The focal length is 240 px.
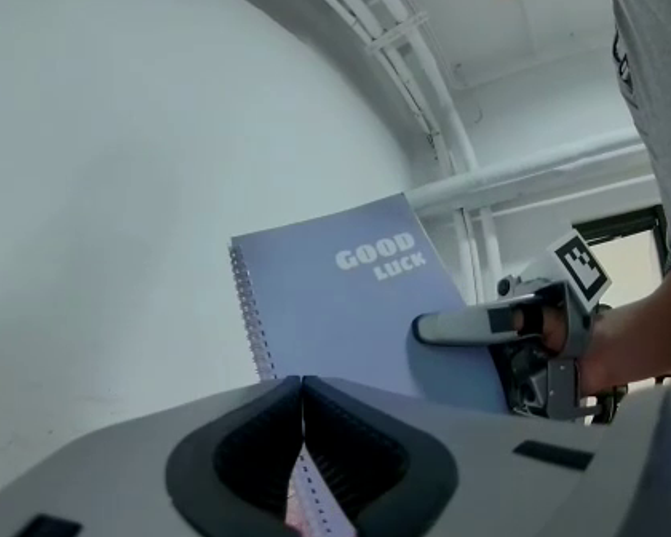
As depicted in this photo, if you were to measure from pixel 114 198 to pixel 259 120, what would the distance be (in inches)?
18.76

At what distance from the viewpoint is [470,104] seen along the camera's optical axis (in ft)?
5.086

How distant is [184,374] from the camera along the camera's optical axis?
374mm

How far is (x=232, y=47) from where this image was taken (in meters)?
0.563

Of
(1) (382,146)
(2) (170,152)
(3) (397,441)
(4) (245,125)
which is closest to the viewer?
(3) (397,441)

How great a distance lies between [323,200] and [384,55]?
1.023m

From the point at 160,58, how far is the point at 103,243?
1.655ft

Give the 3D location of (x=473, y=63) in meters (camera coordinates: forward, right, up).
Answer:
(1.453, 1.157, 1.585)

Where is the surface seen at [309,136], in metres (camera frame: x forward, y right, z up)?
(0.788, -0.084, 0.471)

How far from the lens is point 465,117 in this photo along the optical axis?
1.564 metres

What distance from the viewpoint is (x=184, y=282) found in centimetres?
40.4

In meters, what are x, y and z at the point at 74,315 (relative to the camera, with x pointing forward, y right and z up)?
(0.238, -0.389, -0.079)

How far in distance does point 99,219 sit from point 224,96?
1.553 feet

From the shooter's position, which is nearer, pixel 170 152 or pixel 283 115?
pixel 170 152

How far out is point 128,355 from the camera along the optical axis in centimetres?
30.1

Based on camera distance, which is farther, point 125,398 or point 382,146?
point 382,146

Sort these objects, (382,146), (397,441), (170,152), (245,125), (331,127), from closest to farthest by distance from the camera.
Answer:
(397,441), (170,152), (245,125), (331,127), (382,146)

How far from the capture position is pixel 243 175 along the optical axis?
0.553m

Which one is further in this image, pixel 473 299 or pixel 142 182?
pixel 473 299

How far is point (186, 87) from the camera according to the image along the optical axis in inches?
17.22

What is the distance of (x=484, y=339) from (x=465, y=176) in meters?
1.485

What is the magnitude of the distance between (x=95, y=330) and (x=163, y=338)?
11.9 centimetres

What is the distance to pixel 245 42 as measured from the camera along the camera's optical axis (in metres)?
0.608
